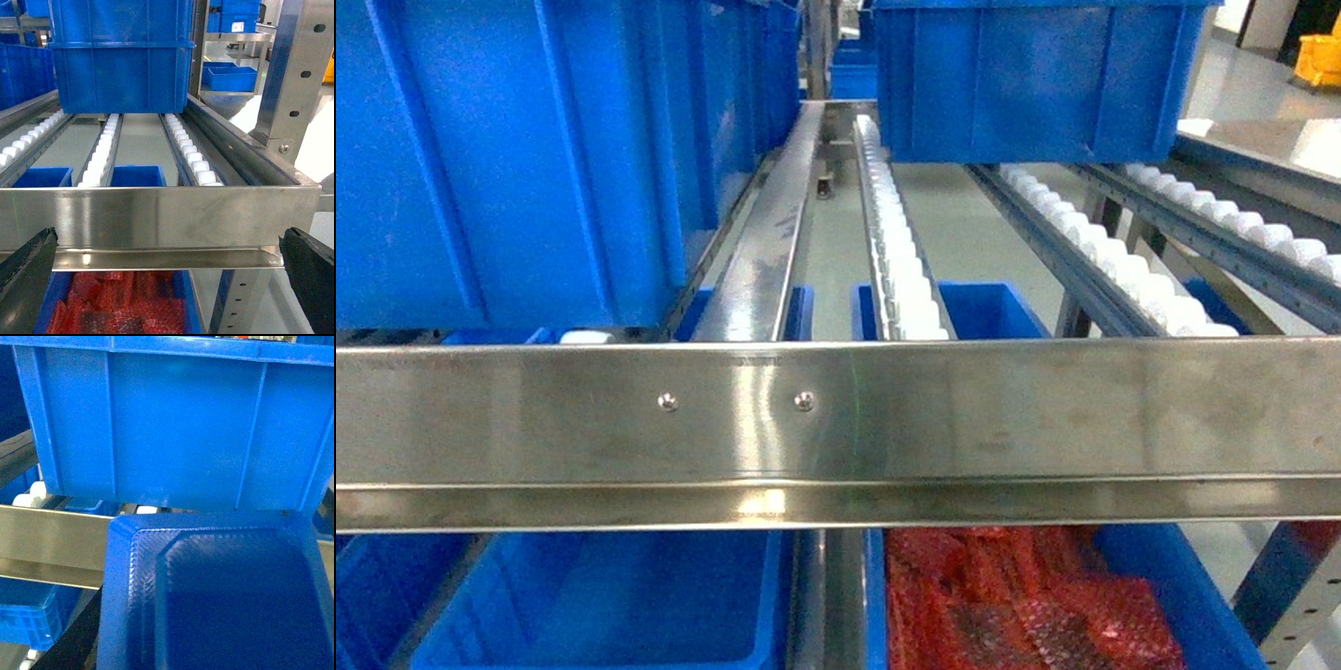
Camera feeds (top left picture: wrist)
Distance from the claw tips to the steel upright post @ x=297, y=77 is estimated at 0.314 metres.
